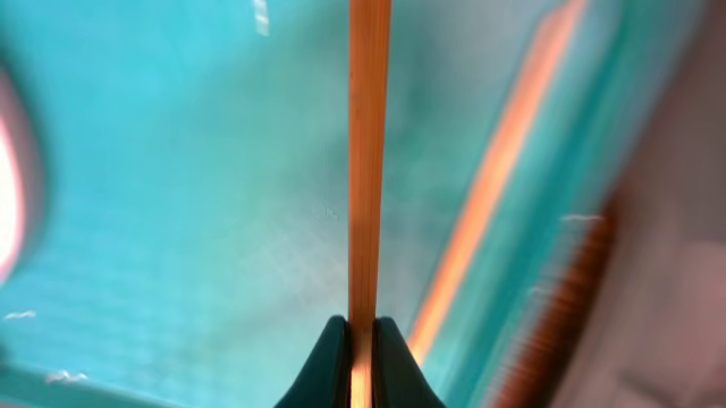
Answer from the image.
Q: Between the point at <120, 321> and the point at <643, 25>, which is further from where the shot was taken?
A: The point at <120, 321>
Q: Find the depth of the point at <59, 142>.
A: Approximately 18.2 cm
Q: How far back from the lens is the point at <631, 224>?
A: Approximately 16.1 cm
Q: Figure out whether the point at <216, 368> or the point at <335, 146> is nearer the camera.
A: The point at <335, 146>
